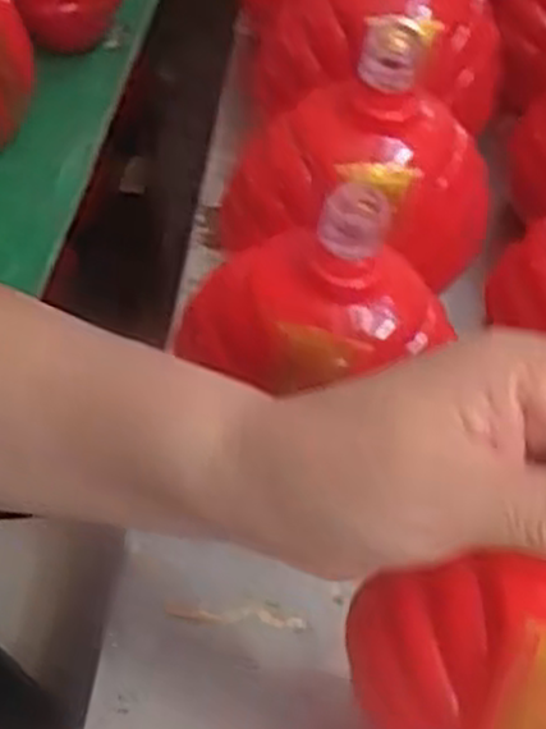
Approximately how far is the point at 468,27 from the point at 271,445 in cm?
36.1

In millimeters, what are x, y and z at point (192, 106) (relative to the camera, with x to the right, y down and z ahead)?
(-116, -362, 1467)

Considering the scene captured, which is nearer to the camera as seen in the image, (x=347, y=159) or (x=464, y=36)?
(x=347, y=159)

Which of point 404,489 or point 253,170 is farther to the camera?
point 253,170

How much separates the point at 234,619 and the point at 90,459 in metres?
0.162

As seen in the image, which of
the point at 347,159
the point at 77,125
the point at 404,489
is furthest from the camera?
the point at 77,125

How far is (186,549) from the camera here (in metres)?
0.484

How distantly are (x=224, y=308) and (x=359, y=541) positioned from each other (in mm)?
174

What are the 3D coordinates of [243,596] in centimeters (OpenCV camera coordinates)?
(-1.4, 11.4, 47.6)

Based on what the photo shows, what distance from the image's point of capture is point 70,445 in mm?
350

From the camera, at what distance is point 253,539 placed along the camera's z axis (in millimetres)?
311

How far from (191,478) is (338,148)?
21.8cm

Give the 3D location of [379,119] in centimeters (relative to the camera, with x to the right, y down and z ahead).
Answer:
(4.8, -11.0, 47.1)

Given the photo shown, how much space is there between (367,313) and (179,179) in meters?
1.017

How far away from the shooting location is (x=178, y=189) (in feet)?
4.580

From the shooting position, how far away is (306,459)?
288 millimetres

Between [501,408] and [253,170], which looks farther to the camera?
[253,170]

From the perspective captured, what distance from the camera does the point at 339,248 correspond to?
0.402 metres

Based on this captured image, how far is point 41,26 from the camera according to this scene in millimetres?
870

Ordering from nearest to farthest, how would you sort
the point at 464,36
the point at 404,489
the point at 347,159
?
the point at 404,489 → the point at 347,159 → the point at 464,36

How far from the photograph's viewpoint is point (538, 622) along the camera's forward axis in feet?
0.908

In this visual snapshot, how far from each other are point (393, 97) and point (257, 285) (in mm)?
111

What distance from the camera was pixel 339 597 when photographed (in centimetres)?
48.2
